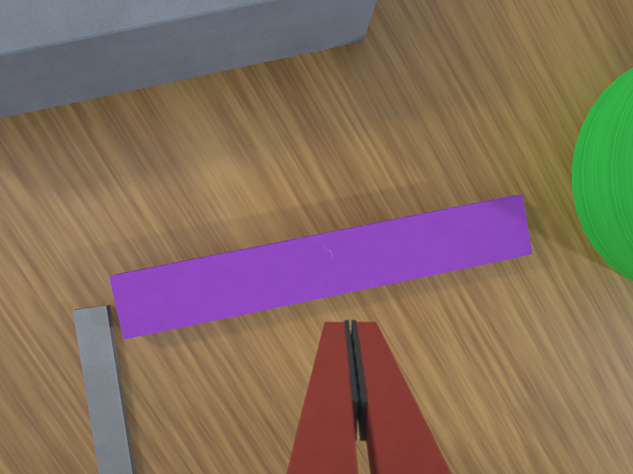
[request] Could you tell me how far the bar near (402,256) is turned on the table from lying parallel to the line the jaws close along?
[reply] Approximately 11 deg
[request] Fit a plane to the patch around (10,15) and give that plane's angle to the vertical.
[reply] Approximately 90 deg
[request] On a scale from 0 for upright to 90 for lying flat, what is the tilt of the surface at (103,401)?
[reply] Approximately 90 deg
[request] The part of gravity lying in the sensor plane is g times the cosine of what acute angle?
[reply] Approximately 87 deg
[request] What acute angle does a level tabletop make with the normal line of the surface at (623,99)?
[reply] Approximately 1 deg
